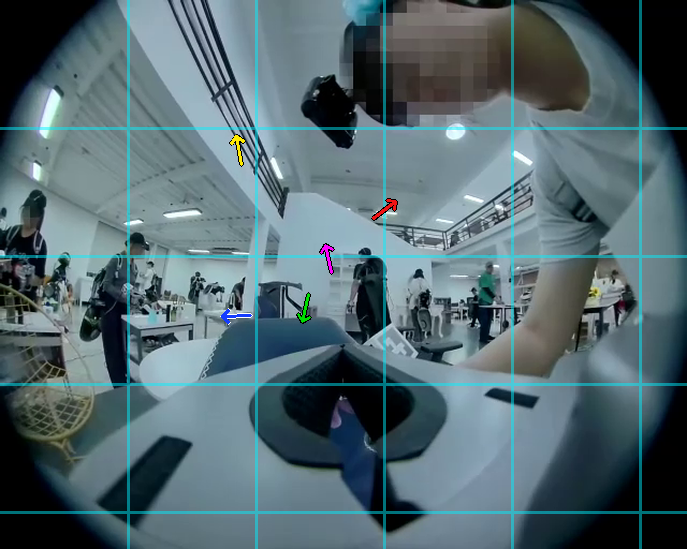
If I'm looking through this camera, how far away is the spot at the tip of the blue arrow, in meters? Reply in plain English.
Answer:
About 1.76 m.
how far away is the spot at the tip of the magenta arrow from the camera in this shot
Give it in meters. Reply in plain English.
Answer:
About 3.34 m from the camera.
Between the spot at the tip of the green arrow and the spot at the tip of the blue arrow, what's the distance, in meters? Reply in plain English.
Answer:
Roughly 2.13 m in a straight line.
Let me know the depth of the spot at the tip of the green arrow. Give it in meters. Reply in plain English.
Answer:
0.29 m.
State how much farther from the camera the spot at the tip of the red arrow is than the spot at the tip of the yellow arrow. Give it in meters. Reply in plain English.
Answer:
About 4.96 m.
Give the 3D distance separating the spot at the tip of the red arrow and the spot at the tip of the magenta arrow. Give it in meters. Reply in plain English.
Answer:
My estimate is 4.86 m.
